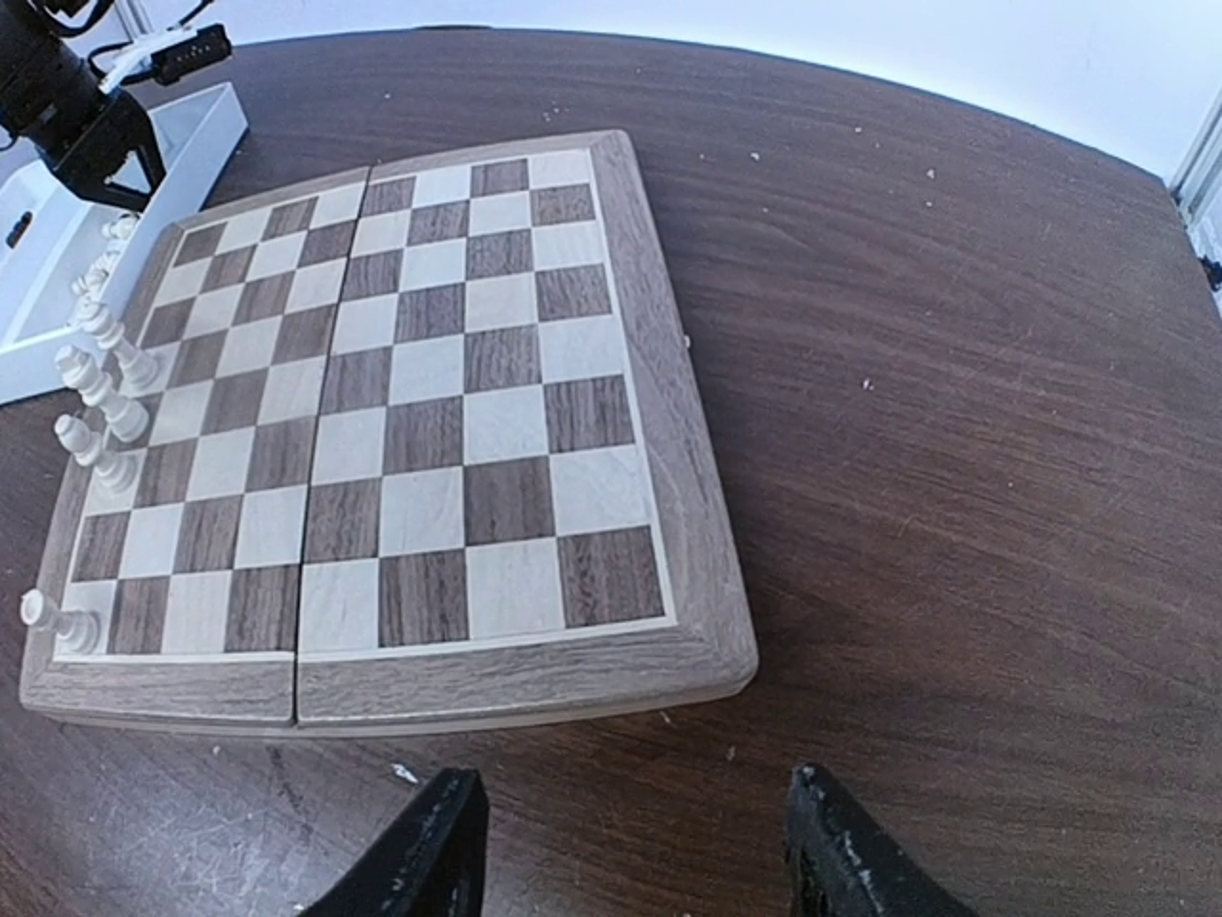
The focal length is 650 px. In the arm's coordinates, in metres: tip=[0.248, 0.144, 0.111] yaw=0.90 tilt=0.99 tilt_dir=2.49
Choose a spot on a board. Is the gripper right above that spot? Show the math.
Board: at (422, 507)
Where the gripper would land: (643, 812)
Offset right in the picture ~ -0.071 m
Offset up in the picture ~ 0.096 m
Picture right, in the arm's axes = (cos(yaw), sin(yaw)) = (cos(0.90), sin(0.90)) = (0.622, 0.783)
Picture up, in the arm's axes = (-sin(yaw), cos(yaw)) = (-0.783, 0.622)
Move = offset right * picture right + offset up * picture up = -0.071 * (0.622, 0.783) + 0.096 * (-0.783, 0.622) = (-0.119, 0.004) m
Goal = tip + move = (0.248, 0.144) + (-0.119, 0.004) = (0.129, 0.148) m
Length of the move = sqrt((-0.119)**2 + 0.004**2) = 0.119 m
Lined up (within 0.02 m)? 0.119 >= 0.02, so no
